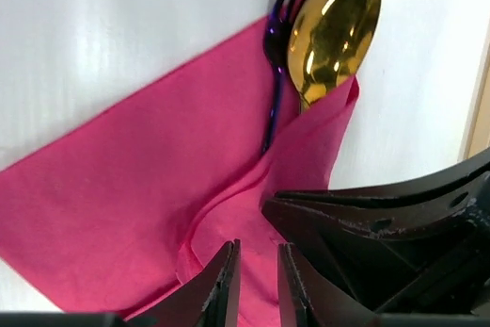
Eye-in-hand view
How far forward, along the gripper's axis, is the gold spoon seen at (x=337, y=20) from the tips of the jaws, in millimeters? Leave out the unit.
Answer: 98
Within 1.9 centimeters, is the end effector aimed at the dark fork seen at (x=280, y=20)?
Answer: No
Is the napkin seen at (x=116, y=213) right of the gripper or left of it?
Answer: left
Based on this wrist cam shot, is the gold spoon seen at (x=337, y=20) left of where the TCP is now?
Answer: No
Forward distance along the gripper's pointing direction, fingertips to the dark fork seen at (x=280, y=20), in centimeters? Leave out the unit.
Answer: 10.5
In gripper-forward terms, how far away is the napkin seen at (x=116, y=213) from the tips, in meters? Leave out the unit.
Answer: 0.029
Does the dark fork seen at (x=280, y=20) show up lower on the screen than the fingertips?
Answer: No
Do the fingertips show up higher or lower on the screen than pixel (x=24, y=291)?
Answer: Higher
